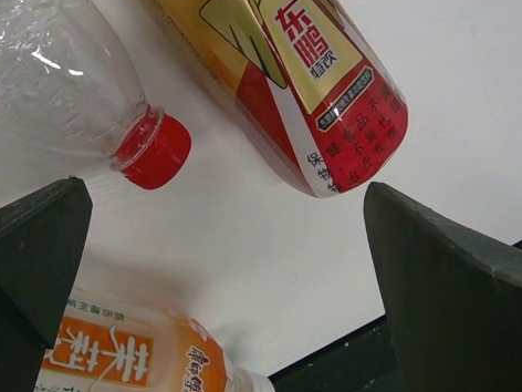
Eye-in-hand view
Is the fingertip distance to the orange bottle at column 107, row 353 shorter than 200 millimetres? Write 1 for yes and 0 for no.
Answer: 1
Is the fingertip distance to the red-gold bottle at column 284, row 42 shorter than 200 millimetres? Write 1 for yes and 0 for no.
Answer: 1
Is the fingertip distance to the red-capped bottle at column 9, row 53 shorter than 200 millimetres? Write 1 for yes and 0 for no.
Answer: 1
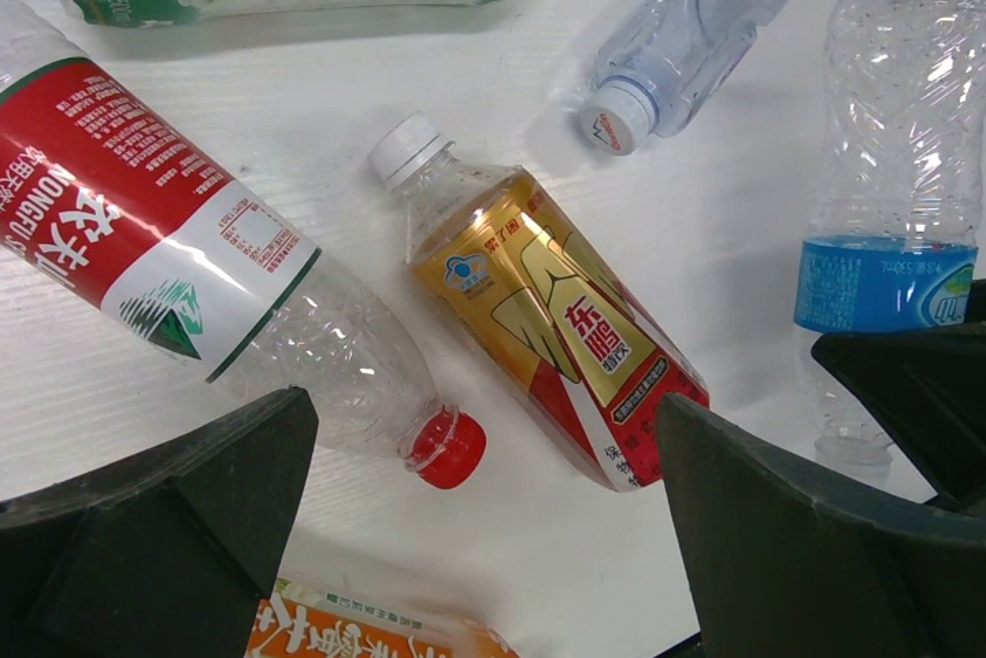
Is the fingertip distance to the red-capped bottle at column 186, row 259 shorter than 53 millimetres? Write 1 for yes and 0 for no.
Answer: 0
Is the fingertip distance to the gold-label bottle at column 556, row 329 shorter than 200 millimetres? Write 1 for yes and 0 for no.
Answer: 1
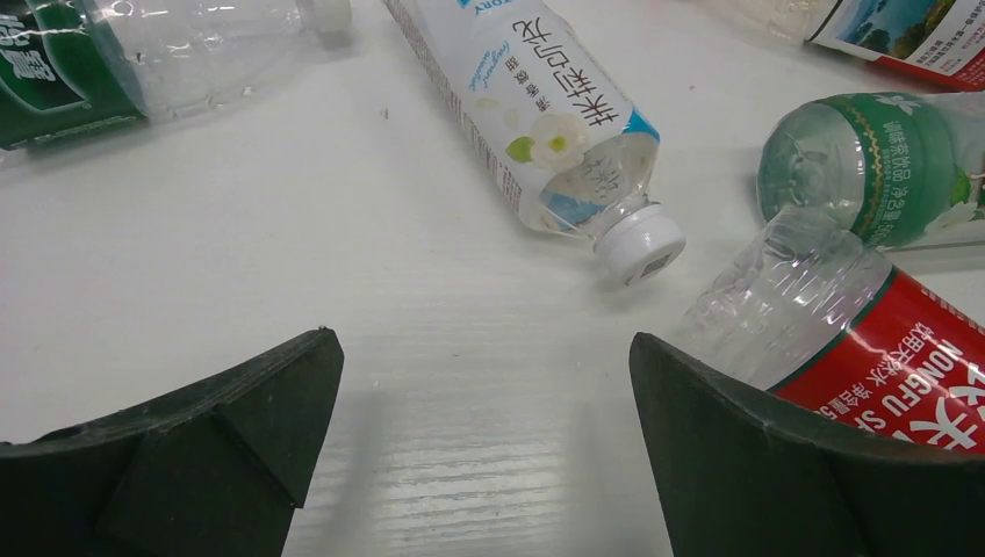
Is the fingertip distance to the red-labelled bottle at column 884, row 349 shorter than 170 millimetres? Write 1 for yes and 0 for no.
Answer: 1
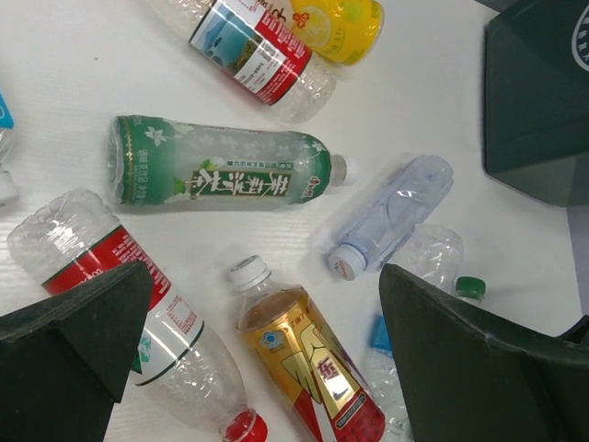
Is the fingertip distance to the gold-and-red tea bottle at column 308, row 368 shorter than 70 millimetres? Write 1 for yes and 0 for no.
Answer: 0
